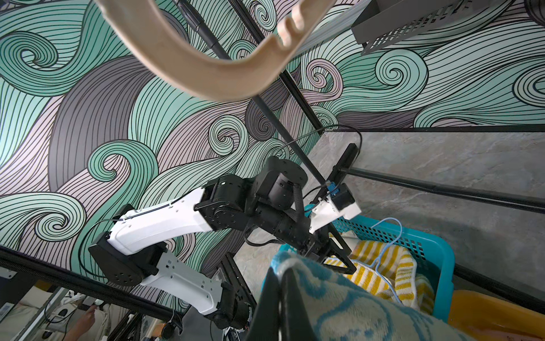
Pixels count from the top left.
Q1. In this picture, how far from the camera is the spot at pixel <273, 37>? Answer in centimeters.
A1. 10 cm

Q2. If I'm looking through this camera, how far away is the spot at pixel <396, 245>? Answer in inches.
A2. 16 in

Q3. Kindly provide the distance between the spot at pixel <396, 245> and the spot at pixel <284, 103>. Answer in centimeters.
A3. 73 cm

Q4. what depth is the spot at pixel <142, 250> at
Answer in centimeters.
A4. 38 cm

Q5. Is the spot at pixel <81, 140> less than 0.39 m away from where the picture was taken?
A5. no

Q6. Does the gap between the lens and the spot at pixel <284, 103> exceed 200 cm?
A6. no

